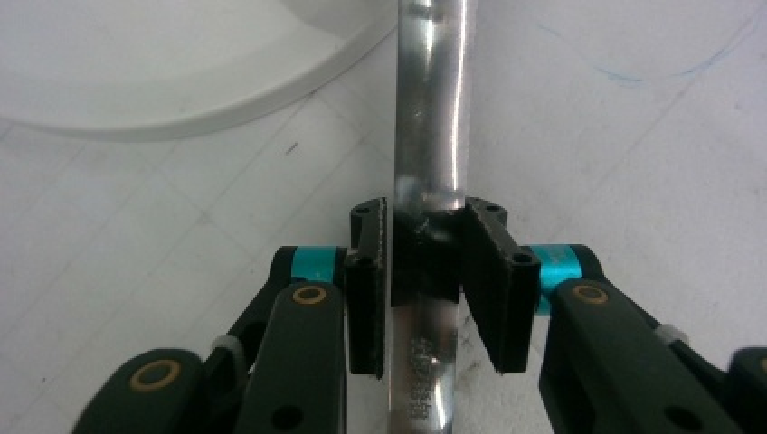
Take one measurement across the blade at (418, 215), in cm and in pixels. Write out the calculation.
Physical size: about 1.4 cm
Edge pixels: (394, 214), (456, 218)
Size in the image = sqrt((456 - 394)^2 + (218 - 214)^2) = 62 px
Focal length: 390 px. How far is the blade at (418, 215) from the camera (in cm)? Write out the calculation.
Depth = focal length * physical size / size in the image = 390 * 1.4 / 62 = 8.8 cm
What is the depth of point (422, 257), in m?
0.086
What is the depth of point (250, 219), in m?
0.113
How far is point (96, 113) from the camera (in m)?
0.102
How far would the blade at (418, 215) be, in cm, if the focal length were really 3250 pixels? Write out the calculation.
Depth = focal length * physical size / size in the image = 3250 * 1.4 / 62 = 73.4 cm
